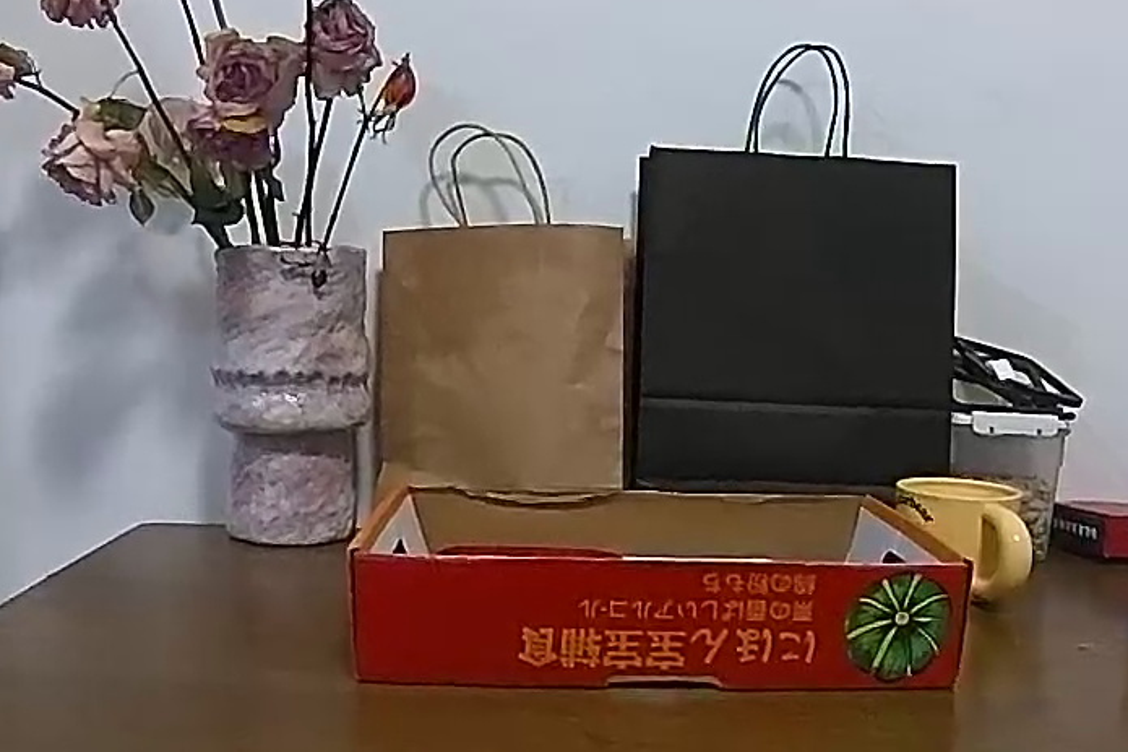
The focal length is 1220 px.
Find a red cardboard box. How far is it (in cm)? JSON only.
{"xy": [580, 592], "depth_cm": 61.1}
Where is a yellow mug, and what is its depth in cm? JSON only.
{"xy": [968, 504], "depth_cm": 81.6}
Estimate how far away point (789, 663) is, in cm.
62.2
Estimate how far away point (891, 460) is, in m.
0.940
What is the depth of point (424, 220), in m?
1.023
